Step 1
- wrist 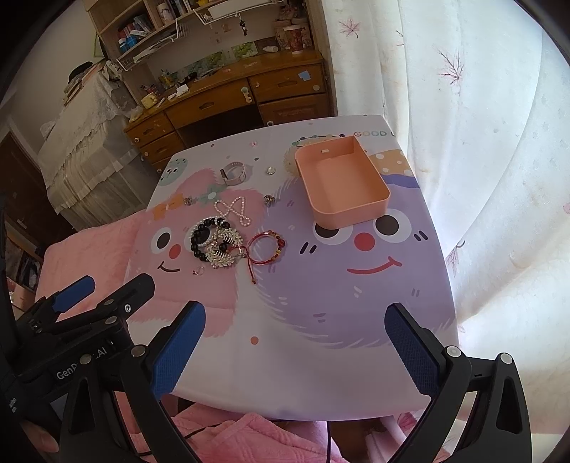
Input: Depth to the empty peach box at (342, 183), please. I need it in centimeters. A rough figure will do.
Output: 42 centimeters
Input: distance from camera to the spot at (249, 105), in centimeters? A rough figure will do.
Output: 94 centimeters
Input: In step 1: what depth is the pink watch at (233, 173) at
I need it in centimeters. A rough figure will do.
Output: 51 centimeters
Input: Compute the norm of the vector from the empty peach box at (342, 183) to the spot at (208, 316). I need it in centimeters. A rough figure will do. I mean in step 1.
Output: 36 centimeters
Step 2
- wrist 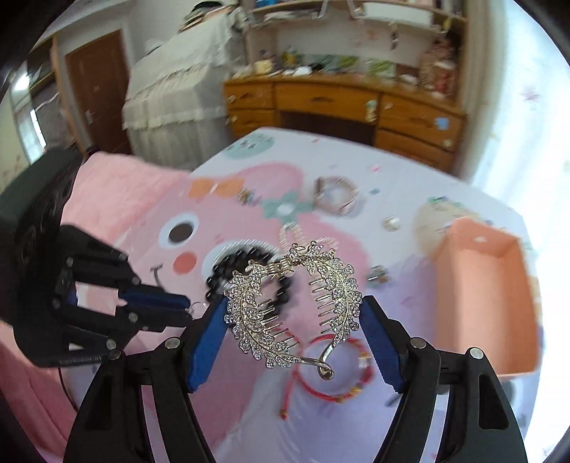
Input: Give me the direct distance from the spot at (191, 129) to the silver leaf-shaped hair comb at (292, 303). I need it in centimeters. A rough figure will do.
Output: 142 centimeters
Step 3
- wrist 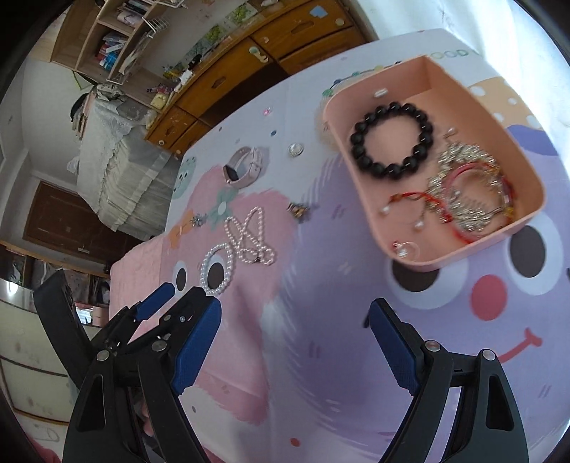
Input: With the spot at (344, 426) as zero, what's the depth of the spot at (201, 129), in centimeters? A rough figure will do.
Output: 82 centimeters
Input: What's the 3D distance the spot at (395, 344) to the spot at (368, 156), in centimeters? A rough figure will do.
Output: 17 centimeters
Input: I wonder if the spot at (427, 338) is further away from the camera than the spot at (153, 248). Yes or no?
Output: no
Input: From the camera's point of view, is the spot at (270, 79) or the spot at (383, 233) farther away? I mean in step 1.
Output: the spot at (270, 79)
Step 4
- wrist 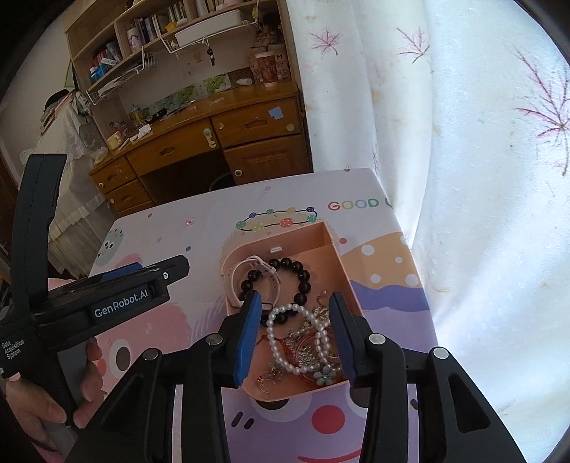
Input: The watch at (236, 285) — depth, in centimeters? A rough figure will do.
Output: 27 centimeters
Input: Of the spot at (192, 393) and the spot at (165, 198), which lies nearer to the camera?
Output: the spot at (192, 393)
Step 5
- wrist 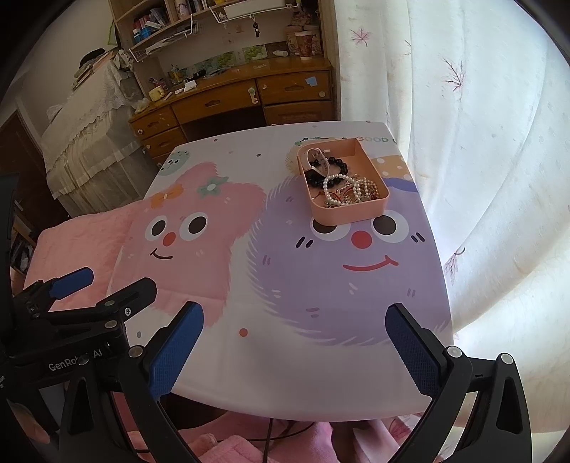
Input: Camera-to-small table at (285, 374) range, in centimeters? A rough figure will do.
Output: 27 centimeters
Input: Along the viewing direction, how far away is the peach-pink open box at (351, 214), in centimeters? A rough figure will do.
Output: 36 centimeters
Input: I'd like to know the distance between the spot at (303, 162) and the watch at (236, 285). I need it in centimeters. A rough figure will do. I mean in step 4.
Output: 80 centimeters
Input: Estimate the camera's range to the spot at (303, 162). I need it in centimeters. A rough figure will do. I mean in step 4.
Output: 94 centimeters
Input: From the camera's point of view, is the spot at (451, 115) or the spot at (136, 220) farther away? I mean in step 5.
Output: the spot at (136, 220)
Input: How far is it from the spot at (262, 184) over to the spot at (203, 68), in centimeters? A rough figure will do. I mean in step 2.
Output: 118 centimeters
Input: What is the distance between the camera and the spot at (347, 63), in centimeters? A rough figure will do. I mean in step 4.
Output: 32 centimeters
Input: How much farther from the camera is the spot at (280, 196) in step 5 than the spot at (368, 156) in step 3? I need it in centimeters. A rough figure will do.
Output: 25 centimeters
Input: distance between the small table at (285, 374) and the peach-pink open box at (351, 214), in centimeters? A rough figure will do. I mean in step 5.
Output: 28 centimeters
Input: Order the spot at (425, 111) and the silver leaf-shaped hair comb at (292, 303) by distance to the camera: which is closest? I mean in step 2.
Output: the silver leaf-shaped hair comb at (292, 303)
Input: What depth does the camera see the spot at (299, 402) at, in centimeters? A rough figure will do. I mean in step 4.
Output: 19 centimeters
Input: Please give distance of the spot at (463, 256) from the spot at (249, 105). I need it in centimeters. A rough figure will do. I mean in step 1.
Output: 111 centimeters
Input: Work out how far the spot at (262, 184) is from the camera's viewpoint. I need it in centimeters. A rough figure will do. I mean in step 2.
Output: 34 centimeters
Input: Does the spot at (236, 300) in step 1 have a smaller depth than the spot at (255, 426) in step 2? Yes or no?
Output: no
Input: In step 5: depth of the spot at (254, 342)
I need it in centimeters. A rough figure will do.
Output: 30 centimeters
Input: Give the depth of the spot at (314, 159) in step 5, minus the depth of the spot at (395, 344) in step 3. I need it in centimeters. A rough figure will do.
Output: 38 centimeters
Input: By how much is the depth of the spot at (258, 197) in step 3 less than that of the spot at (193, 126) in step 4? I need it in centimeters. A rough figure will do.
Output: 47 centimeters
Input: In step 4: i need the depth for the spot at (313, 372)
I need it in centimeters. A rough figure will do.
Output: 21 centimeters
